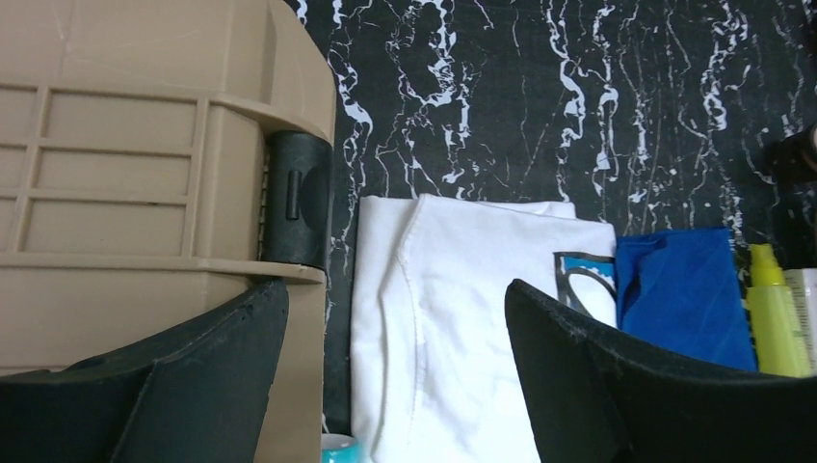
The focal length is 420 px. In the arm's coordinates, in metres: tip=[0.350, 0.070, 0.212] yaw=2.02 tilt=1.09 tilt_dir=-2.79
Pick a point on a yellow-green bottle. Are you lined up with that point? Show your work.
Yellow-green bottle: pixel (781, 347)
Spot straight below the gripper: (356, 304)
Offset right in the picture ≈ 0.379 m
Offset up in the picture ≈ -0.038 m
Picture right, in the arm's axes = (cos(yaw), sin(yaw)) = (cos(2.02), sin(2.02)) = (-0.434, 0.901)
Picture up, in the arm's axes = (-sin(yaw), cos(yaw)) = (-0.901, -0.434)
Move = offset right × picture right + offset up × picture up = 0.379 × (-0.434, 0.901) + (-0.038) × (-0.901, -0.434) = (-0.130, 0.358) m
Target = tip + move = (0.350, 0.070) + (-0.130, 0.358) = (0.220, 0.428) m
Distance to move = √((-0.130)² + 0.358²) = 0.381 m
Lined up (within 0.02 m)? 0.381 ≥ 0.02, so no
